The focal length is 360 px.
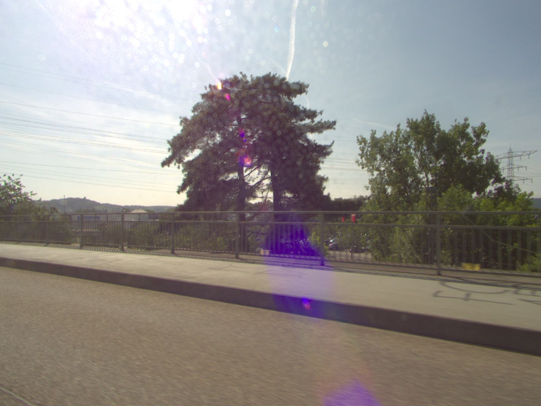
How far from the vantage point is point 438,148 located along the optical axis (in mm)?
37001

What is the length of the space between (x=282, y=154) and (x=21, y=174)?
34.6 metres

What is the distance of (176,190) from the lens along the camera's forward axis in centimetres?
1472

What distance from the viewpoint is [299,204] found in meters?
19.9

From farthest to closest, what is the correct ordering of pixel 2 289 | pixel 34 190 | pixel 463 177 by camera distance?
pixel 34 190 > pixel 463 177 > pixel 2 289

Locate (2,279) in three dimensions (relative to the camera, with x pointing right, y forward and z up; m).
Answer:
(-6.03, 8.00, -1.65)

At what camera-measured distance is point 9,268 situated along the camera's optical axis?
9.56 metres

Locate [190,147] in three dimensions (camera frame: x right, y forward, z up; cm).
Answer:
(-372, 1661, 247)

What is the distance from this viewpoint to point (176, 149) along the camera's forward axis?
52.6 feet

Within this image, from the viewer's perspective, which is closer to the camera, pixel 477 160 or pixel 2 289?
pixel 2 289

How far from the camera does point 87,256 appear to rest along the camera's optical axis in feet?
32.8

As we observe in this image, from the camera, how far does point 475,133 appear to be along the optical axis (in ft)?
115

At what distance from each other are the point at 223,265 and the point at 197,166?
6.71 metres

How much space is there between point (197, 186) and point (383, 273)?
27.3 ft

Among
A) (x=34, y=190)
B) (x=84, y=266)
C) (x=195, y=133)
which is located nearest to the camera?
(x=84, y=266)

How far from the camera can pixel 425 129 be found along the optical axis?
36.9 metres

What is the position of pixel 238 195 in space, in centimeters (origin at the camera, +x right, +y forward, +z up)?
(-151, 1657, 35)

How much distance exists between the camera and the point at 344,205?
17114 mm

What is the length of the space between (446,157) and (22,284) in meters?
41.8

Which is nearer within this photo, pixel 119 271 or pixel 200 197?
pixel 119 271

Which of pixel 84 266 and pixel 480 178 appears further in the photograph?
pixel 480 178

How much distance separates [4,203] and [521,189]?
55.4 meters

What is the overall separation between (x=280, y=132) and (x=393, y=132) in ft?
101
